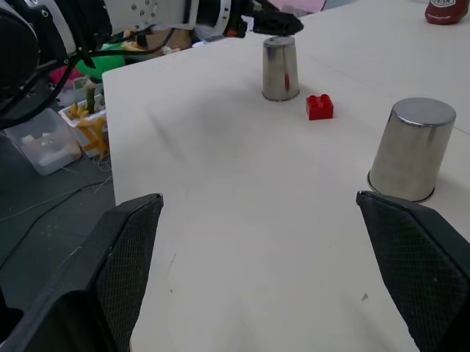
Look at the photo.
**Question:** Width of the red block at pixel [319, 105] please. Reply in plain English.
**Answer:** I'd estimate 0.032 m.

